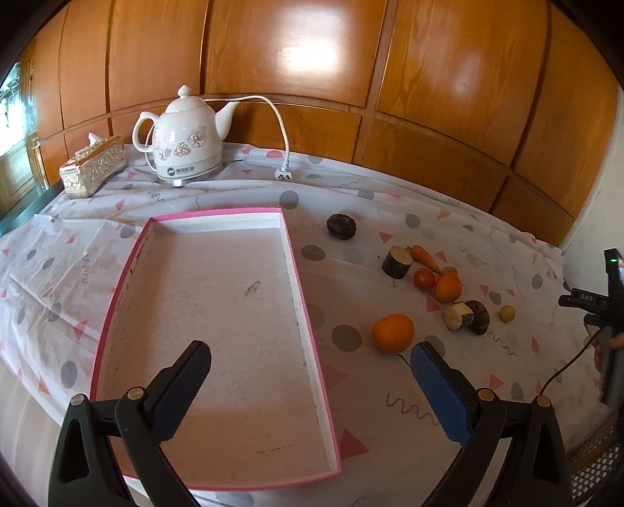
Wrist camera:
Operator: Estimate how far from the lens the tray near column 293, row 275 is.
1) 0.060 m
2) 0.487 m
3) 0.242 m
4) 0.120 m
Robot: 3
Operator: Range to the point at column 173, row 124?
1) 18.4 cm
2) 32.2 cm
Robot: 2
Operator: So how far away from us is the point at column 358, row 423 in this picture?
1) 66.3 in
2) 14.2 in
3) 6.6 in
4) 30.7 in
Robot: 3
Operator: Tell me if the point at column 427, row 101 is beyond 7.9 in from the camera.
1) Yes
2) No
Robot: 1
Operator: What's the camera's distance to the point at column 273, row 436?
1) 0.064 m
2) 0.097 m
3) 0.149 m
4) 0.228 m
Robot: 3
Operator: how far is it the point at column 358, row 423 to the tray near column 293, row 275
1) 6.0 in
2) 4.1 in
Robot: 1
